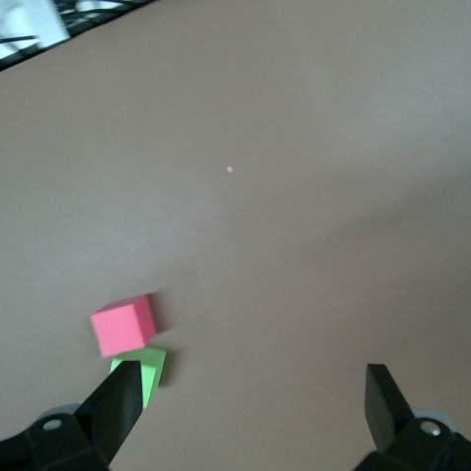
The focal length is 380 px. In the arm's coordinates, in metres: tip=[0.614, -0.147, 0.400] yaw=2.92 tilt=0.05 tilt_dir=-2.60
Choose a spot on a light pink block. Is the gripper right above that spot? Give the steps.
Light pink block: at (124, 326)
Spot straight below the gripper: (263, 266)
Gap right in the picture ≈ -0.188 m
Gap up in the picture ≈ -0.069 m
Picture right, in the arm's axes = (cos(yaw), sin(yaw)) = (cos(2.92), sin(2.92)) = (-0.976, 0.220)
Picture up, in the arm's axes = (-sin(yaw), cos(yaw)) = (-0.220, -0.976)
Move = gap right × picture right + gap up × picture up = -0.188 × (-0.976, 0.220) + (-0.069) × (-0.220, -0.976) = (0.199, 0.026) m
Target = tip + move = (0.614, -0.147) + (0.199, 0.026) = (0.813, -0.121) m
Length of the move = √(0.199² + 0.026²) = 0.201 m
Lined up (within 0.02 m)? 0.201 ≥ 0.02, so no
